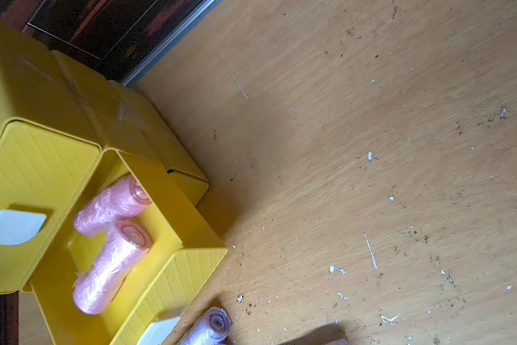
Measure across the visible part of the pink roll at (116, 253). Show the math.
True span ≈ 10.3 cm
Edge pixels: (77, 306), (138, 225)
Apparent span = sqrt((138 - 77)^2 + (306 - 225)^2) = 101 px
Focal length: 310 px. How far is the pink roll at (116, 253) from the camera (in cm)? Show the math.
Depth = focal length * true span / apparent span = 310 * 10.3 / 101 = 31.6 cm
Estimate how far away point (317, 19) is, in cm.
36.4
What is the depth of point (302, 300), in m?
0.321
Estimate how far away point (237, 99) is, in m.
0.411
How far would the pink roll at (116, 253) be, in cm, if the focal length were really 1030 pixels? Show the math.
Depth = focal length * true span / apparent span = 1030 * 10.3 / 101 = 105.0 cm
